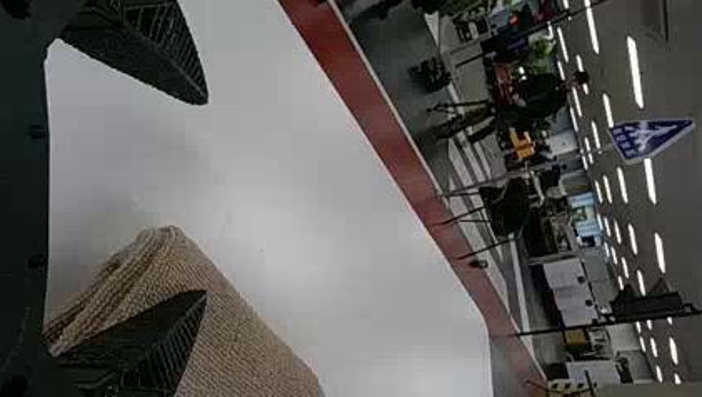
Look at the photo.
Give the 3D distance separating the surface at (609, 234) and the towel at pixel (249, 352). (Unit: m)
7.057

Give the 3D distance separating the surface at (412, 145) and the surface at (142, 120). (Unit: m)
3.154

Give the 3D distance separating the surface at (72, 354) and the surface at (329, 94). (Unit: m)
0.399

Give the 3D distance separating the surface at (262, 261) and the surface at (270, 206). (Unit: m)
0.051

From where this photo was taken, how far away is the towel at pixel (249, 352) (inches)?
8.7

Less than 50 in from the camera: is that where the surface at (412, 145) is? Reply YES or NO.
NO

